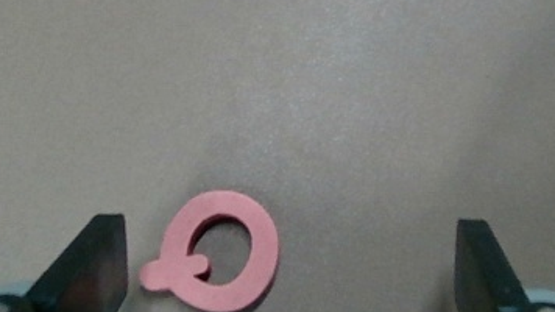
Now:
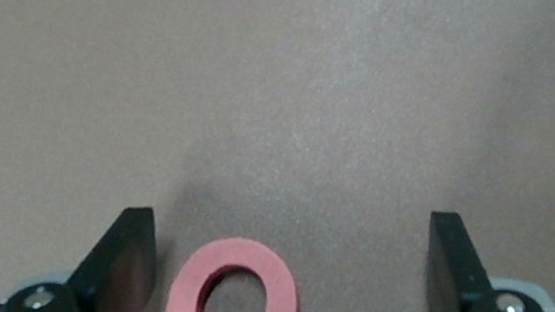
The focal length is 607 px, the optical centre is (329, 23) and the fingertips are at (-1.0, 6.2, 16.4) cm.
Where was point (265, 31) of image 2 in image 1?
[274, 8]
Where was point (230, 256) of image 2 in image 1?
[222, 206]
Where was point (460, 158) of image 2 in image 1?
[438, 144]
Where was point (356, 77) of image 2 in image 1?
[352, 59]
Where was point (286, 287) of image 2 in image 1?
[269, 239]
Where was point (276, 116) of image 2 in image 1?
[276, 86]
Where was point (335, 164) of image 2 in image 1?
[325, 136]
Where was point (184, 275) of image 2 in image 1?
[180, 218]
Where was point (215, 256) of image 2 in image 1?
[209, 205]
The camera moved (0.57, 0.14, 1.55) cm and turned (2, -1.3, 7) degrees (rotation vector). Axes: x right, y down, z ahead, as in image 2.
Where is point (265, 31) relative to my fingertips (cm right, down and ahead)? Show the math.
In image 1: (274, 8)
Lens distortion: small
With the camera's turn undone = (274, 8) rotated by (-2, 1.3, -7) degrees = (288, 35)
Parallax in x = 288 − 265 = 23 px
Pixels from centre = 288 − 329 = -41 px
Depth = (focal length × move right − pixels from centre × move ahead) ÷ parallax = (607 × 0.57 − (-41) × 1.55) ÷ 23 = (345.99 − (-63.55)) ÷ 23 = 409.54 ÷ 23 = 17.8 cm
Right of the camera = (x − centre x) × depth ÷ focal length = (265 − 329) × 17.8 ÷ 607 = -1.9 cm
Down from the camera = (y − centre y) × depth ÷ focal length = (31 − 23) × 17.8 ÷ 607 = 0.2 cm
From the fingertips = (right, down, depth) − fingertips = (-1.9, 0.2, 17.8) − (-1.0, 6.2, 16.4) = (-0.9, -6.0, 1.4) cm
Between the fingers? no
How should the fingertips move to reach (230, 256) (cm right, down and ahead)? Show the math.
In image 1: (222, 206)
Lens distortion: small
With the camera's turn undone = (222, 206) rotated by (-2, 1.3, -7) degrees = (260, 240)
Parallax in x = 260 − 230 = 30 px
Pixels from centre = 260 − 329 = -69 px
Depth = (focal length × move right − pixels from centre × move ahead) ÷ parallax = (607 × 0.57 − (-69) × 1.55) ÷ 30 = (345.99 − (-106.95)) ÷ 30 = 452.94 ÷ 30 = 15.1 cm
Right of the camera = (x − centre x) × depth ÷ focal length = (230 − 329) × 15.1 ÷ 607 = -2.5 cm
Down from the camera = (y − centre y) × depth ÷ focal length = (256 − 23) × 15.1 ÷ 607 = 5.8 cm
From the fingertips = (right, down, depth) − fingertips = (-2.5, 5.8, 15.1) − (-1.0, 6.2, 16.4) = (-1.5, -0.4, -1.3) cm
Between the fingers? yes
